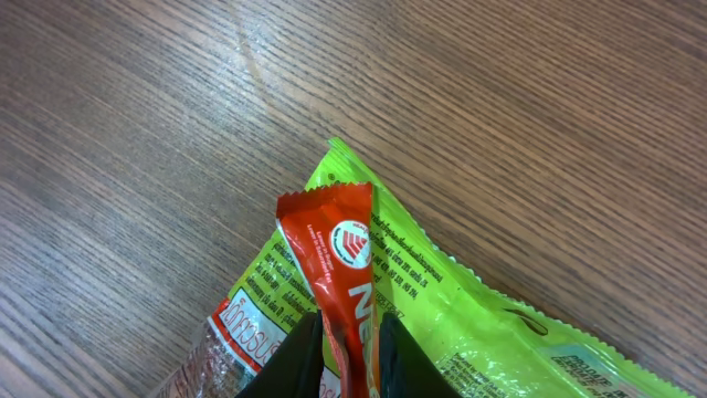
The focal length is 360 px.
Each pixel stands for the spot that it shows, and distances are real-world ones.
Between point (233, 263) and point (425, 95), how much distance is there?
0.321 feet

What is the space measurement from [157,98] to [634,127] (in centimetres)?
18.3

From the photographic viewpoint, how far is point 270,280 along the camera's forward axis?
115 millimetres

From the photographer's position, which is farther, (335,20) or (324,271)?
(335,20)

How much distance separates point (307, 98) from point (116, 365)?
0.129 m

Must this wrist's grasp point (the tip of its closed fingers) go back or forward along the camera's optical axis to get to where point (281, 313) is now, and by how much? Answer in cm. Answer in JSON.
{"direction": "forward", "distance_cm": 1.7}

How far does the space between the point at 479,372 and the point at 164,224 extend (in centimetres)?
12.8

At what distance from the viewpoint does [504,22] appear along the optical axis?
5.30 inches

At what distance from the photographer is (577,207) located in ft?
0.423

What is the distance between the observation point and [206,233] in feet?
0.459

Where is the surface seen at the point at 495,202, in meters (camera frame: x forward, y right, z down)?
(0.131, 0.053, 0.002)

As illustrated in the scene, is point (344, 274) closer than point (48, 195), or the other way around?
point (344, 274)

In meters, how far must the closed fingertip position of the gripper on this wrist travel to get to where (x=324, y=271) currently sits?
0.017

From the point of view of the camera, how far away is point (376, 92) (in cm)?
13.7

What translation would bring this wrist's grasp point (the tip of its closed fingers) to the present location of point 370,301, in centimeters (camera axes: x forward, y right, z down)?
(1.2, 0.6, -0.4)

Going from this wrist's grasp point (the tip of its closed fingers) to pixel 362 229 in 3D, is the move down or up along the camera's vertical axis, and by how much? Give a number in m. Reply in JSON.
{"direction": "up", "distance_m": 0.026}

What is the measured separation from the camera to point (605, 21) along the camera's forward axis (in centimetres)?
13.2

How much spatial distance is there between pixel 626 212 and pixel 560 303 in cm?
4.0

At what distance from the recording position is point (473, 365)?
0.116 meters

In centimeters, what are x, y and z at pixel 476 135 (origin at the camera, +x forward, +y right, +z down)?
(13.3, 4.7, -2.3)

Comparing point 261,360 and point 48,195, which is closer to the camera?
point 261,360

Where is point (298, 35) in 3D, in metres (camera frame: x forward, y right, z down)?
(0.141, -0.020, -0.064)

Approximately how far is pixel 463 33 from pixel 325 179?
0.078m

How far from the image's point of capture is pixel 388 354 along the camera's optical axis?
7.5cm

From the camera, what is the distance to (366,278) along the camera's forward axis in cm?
10.6
